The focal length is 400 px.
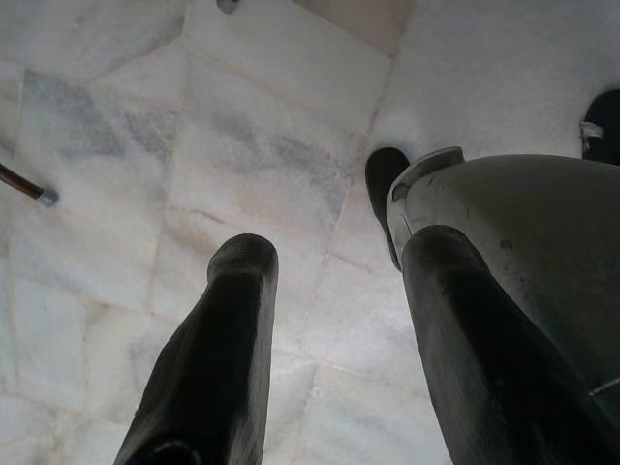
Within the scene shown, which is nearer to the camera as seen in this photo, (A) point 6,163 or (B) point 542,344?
(B) point 542,344

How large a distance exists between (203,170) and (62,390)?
498 millimetres

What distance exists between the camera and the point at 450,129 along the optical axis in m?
0.53

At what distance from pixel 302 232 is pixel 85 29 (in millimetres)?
422

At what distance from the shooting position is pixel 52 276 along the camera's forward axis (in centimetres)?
65.8

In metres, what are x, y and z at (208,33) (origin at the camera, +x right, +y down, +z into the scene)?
(-0.143, -0.271, 0.539)

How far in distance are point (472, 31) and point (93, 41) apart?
51.9 cm

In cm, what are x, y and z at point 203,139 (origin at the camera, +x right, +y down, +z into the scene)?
(-15.9, -13.3, 57.5)

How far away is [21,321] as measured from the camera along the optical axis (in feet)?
2.25

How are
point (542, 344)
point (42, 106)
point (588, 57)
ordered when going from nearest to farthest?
point (542, 344) < point (588, 57) < point (42, 106)

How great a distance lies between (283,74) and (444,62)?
0.21 meters

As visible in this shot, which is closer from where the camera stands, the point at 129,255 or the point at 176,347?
the point at 176,347

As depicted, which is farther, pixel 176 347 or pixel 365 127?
pixel 365 127

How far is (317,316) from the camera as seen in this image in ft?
2.04

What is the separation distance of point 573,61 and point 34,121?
0.76 m

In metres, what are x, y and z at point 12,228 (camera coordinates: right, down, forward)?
(-0.492, -0.005, 0.642)

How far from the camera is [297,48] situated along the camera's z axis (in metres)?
0.53

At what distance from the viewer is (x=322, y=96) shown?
54.3 centimetres

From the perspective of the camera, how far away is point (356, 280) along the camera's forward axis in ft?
1.97

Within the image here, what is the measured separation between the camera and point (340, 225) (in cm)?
58.3

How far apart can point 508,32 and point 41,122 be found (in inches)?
26.52

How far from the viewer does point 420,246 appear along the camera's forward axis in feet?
0.31

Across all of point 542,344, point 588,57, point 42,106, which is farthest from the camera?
point 42,106
